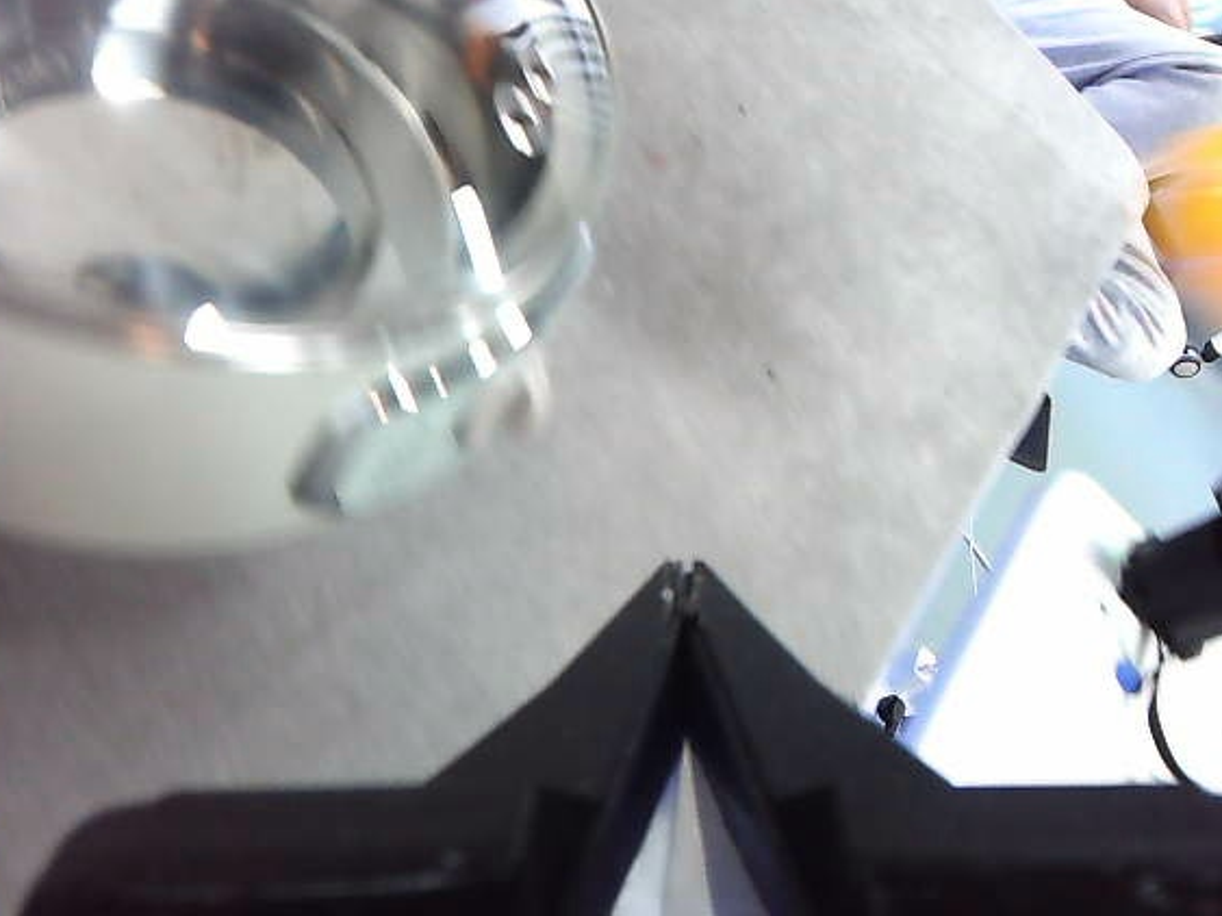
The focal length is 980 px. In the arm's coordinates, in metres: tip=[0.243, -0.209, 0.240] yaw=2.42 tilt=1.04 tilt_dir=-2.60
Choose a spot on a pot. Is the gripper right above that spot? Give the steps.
Pot: at (166, 463)
Going straight down, the gripper lands at: (345, 869)
Gap right in the picture ≈ -0.074 m
Gap up in the picture ≈ 0.077 m
Picture right, in the arm's axes = (cos(yaw), sin(yaw)) = (cos(2.42), sin(2.42)) = (-0.751, 0.661)
Picture up, in the arm's axes = (-sin(yaw), cos(yaw)) = (-0.661, -0.751)
Move = gap right × picture right + gap up × picture up = -0.074 × (-0.751, 0.661) + 0.077 × (-0.661, -0.751) = (0.005, -0.107) m
Target = tip + move = (0.243, -0.209) + (0.005, -0.107) = (0.248, -0.316) m
Distance to move = √(0.005² + (-0.107)²) = 0.107 m
Lined up (within 0.02 m)? 0.107 ≥ 0.02, so no
